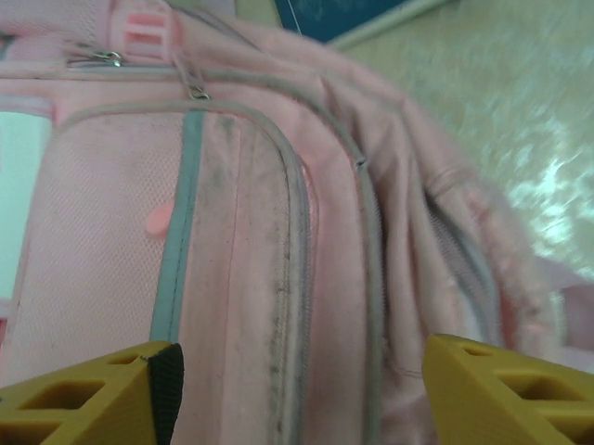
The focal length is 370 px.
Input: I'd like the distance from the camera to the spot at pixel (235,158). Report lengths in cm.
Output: Roughly 15.8 cm.
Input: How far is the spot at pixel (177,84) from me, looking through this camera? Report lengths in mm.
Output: Roughly 186 mm.
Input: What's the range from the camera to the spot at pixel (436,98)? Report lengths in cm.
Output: Roughly 21.2 cm.
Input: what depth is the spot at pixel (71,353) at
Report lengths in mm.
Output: Roughly 151 mm.
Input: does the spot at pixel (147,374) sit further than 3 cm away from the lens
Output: Yes.
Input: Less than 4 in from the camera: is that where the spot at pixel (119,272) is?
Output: No.
